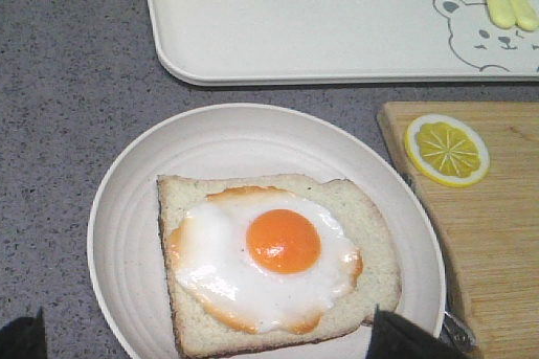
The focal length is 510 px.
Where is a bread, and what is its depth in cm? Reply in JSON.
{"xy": [202, 337], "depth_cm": 26.0}
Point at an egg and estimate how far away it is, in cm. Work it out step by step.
Location: (265, 256)
Endpoints: (205, 198), (321, 315)
Apparent span = √((321 - 205)² + (315 - 198)²) = 165 px
Physical span ≈ 9.0 cm
Distance = focal length · physical span / apparent span = 510 · 9.0 / 165 = 27.8 cm
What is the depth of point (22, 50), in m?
0.36
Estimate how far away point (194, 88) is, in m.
0.37
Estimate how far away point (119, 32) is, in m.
0.38
